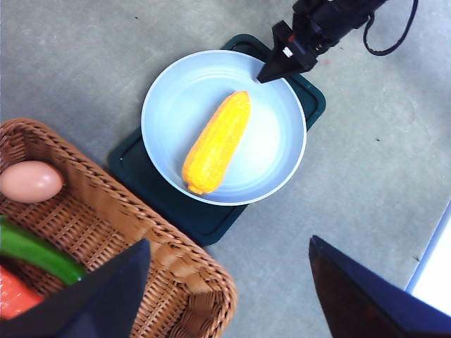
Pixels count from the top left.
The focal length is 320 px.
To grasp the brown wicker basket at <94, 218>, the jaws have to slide left.
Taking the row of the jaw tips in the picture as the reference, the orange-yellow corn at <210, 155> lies above it.
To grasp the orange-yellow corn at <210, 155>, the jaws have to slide left.
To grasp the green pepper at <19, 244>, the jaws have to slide left.
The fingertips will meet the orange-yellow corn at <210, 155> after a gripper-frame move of 24 millimetres left, 41 millimetres down and 242 millimetres forward.
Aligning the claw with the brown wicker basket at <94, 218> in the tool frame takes 153 millimetres left and 106 millimetres down.
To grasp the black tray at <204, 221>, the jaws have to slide left.
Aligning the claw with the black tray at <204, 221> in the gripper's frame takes 32 millimetres left and 121 millimetres down.
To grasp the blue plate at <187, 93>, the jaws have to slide left.
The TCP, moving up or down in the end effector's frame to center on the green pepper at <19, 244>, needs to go 106 millimetres down.
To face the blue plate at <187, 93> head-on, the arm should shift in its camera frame up.
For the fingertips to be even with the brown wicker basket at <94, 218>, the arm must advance 212 millimetres.
